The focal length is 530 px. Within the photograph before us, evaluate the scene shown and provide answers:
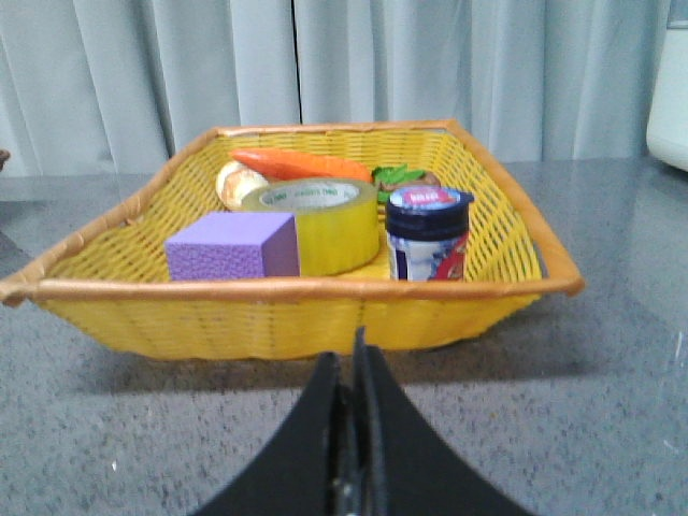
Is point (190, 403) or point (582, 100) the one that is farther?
point (582, 100)

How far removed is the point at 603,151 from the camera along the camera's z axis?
731 millimetres

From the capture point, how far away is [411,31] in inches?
26.46

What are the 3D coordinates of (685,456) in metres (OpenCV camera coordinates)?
(0.147, 0.090, 0.227)

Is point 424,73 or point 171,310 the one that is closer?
point 171,310

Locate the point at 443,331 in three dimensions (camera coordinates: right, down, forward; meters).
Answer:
(0.055, 0.046, 0.285)

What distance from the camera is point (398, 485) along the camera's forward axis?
0.218 feet

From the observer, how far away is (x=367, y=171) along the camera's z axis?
0.536m

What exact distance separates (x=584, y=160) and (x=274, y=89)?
43.6 cm

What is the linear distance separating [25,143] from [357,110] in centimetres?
48.7

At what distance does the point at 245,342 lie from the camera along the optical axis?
282 mm

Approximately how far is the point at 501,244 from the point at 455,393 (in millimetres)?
114

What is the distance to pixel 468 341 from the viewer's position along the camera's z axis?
12.55 inches

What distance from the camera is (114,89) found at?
732mm

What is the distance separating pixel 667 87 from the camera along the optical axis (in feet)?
2.022

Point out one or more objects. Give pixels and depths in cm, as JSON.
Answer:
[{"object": "carrot", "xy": [302, 163], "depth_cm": 51.3}, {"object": "yellow basket", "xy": [291, 312], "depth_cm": 26.2}, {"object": "red-and-blue lid", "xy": [429, 230], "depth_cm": 28.2}, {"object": "yellow tape roll", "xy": [317, 223], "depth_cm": 38.1}, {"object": "purple block", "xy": [231, 247], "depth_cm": 29.3}, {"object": "pale bread roll", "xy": [234, 186], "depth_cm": 50.0}]

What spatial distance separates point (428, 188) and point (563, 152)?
51.3cm

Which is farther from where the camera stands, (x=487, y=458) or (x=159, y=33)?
(x=159, y=33)
